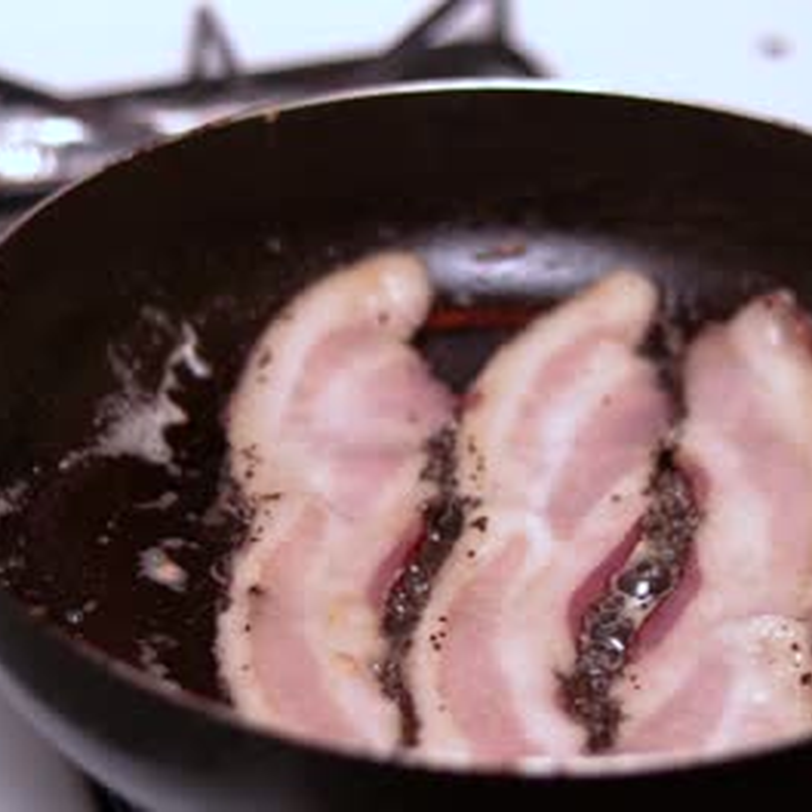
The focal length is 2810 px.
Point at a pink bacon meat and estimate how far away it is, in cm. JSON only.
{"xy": [330, 499], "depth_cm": 63.1}
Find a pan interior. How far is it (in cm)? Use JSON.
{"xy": [509, 229], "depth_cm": 70.4}
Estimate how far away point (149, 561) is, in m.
0.611
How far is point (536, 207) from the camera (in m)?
0.702
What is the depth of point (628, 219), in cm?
70.2
